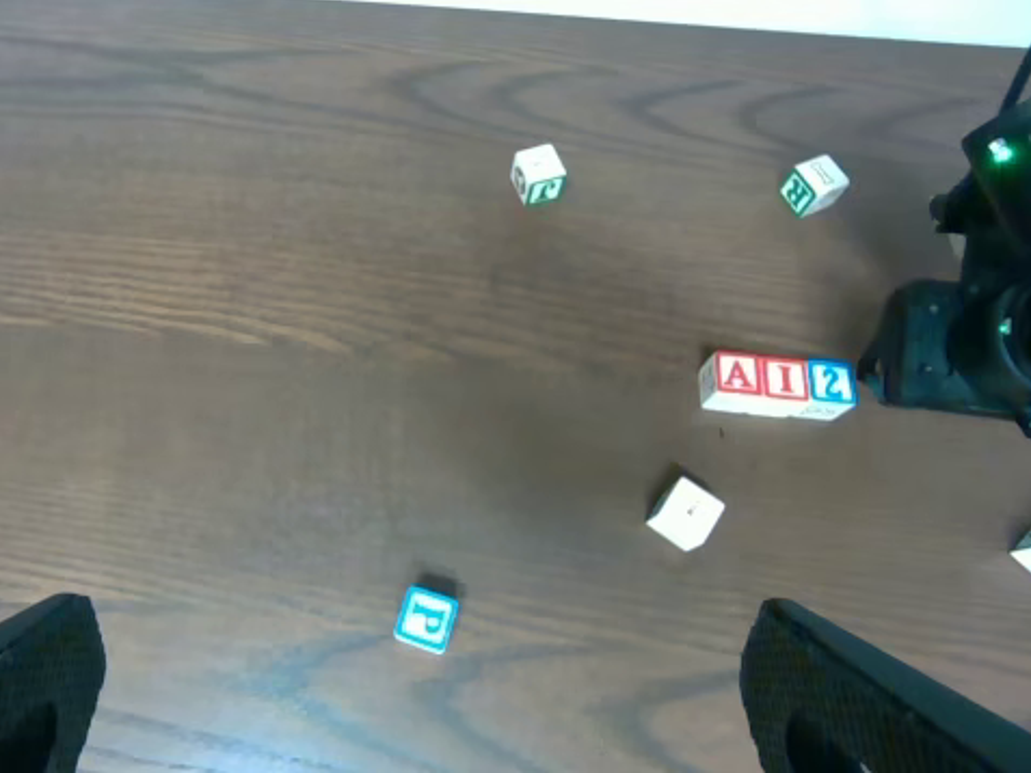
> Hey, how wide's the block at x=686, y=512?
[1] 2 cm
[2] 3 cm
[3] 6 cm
2
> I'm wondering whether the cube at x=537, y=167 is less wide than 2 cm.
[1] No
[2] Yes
1
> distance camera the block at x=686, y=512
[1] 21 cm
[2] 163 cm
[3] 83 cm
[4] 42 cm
4
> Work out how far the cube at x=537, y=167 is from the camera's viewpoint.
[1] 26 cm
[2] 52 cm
2
